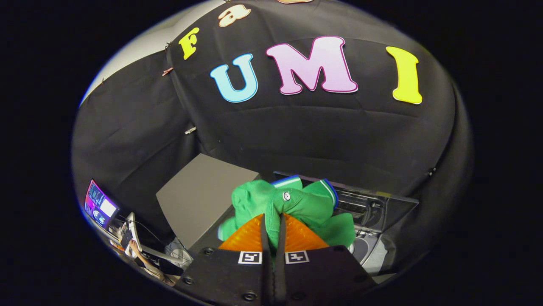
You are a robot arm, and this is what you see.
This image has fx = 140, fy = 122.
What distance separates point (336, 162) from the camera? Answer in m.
0.71 m
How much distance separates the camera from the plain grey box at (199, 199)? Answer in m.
0.34 m
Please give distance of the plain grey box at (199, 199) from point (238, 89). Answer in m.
0.67 m
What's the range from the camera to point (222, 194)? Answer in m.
0.35 m
